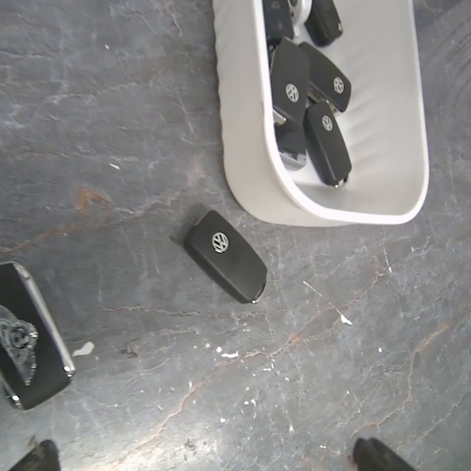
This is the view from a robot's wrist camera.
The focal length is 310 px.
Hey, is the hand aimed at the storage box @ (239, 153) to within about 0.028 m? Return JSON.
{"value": false}
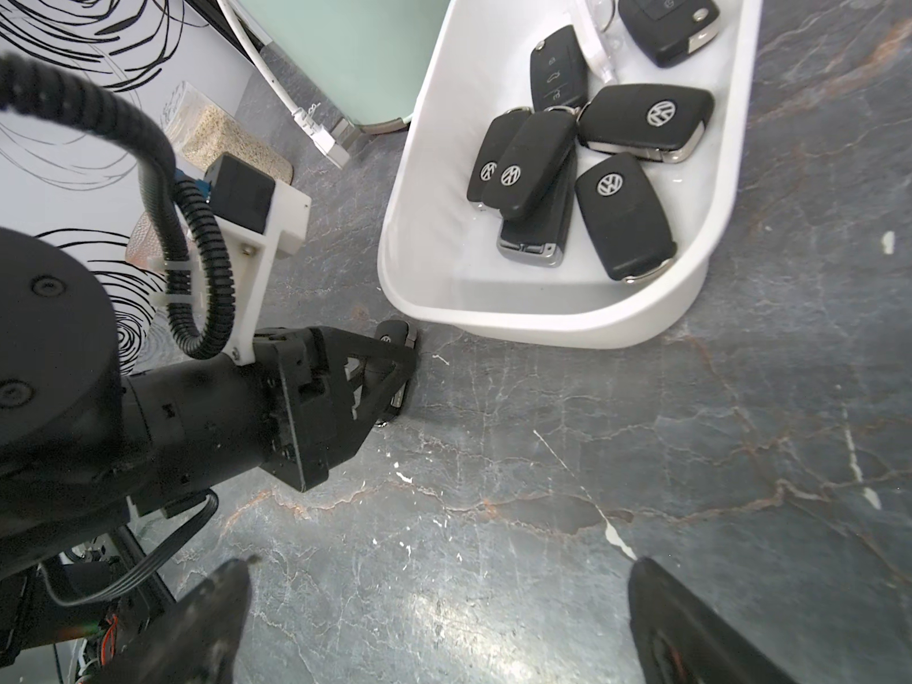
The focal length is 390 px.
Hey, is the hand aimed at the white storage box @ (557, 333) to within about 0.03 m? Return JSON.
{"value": false}
